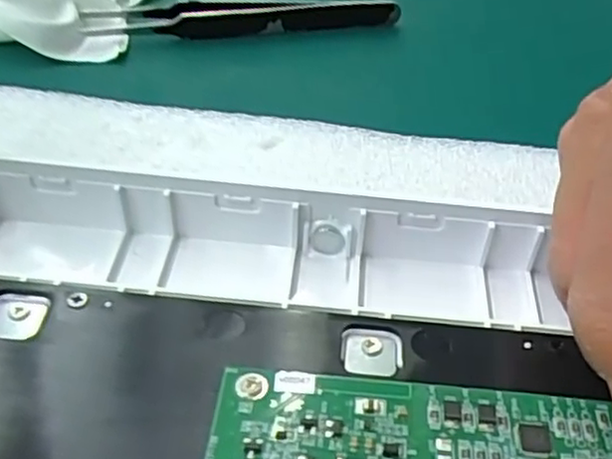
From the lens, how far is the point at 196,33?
0.25m

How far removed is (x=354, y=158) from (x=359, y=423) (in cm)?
9.4

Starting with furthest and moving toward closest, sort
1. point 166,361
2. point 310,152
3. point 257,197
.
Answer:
point 310,152, point 257,197, point 166,361

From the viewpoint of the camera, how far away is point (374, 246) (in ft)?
0.52

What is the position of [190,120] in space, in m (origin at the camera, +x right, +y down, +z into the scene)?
(-0.033, -0.031, 0.201)

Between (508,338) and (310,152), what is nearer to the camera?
(508,338)

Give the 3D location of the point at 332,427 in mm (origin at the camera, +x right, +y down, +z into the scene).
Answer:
(5, 33, 115)

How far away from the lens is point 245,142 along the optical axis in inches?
7.65

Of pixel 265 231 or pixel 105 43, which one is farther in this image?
pixel 105 43

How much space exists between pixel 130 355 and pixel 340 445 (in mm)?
44

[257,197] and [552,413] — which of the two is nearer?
[552,413]

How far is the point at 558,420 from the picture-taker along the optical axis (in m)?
0.12

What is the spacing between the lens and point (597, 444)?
0.12m

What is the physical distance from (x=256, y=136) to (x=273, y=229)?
48 millimetres

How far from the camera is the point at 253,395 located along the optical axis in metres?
0.12

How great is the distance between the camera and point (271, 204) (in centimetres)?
15.3

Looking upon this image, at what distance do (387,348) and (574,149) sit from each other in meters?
0.05

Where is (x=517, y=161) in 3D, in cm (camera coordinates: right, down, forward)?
(6.0, -1.9, 19.3)

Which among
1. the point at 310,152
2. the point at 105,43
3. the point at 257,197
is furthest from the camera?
the point at 105,43

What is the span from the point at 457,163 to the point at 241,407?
0.10 m

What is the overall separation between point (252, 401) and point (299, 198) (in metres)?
0.05

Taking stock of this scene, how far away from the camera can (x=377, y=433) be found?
0.12m

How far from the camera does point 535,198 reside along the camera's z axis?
183 mm
